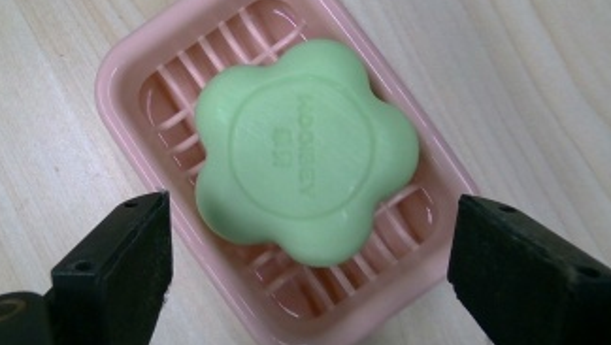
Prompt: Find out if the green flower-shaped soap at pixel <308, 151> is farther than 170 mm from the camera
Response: no

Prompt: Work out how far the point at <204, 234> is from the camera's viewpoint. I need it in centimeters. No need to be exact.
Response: ~13 cm

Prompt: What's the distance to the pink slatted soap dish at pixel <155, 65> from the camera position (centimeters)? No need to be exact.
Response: ~14 cm

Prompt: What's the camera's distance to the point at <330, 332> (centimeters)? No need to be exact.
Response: ~13 cm

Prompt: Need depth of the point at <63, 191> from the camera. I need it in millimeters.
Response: ~157 mm

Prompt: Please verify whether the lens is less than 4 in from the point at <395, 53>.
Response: no

